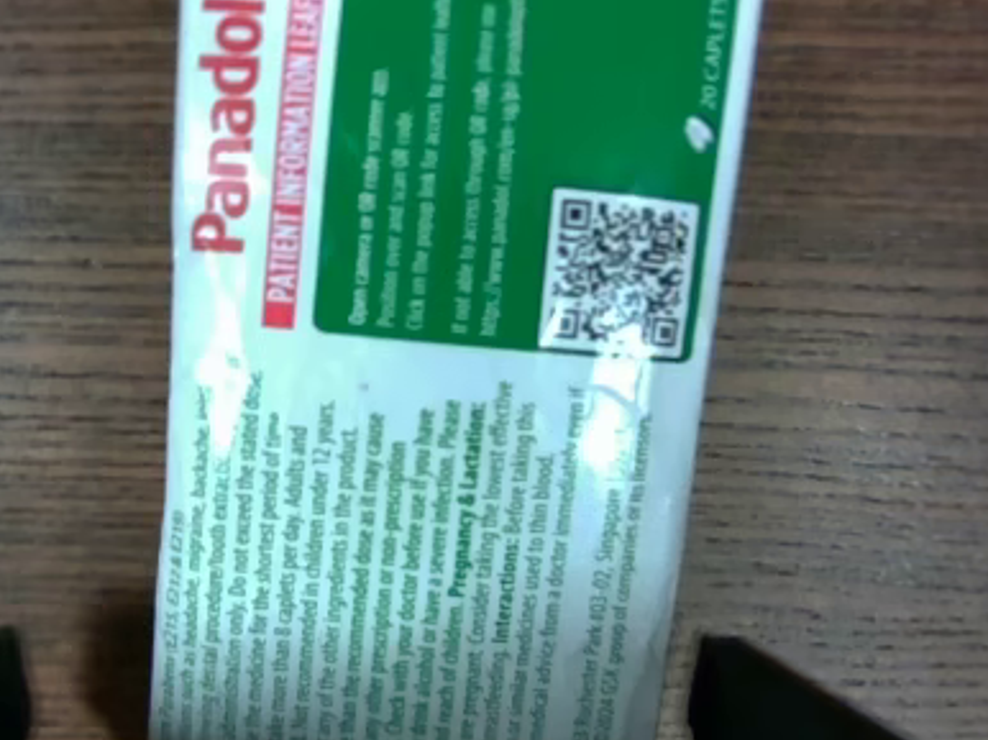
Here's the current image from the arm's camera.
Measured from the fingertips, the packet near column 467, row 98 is 63 mm away.
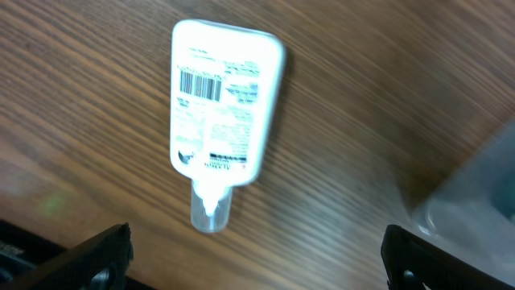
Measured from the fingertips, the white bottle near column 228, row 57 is 89 mm away.
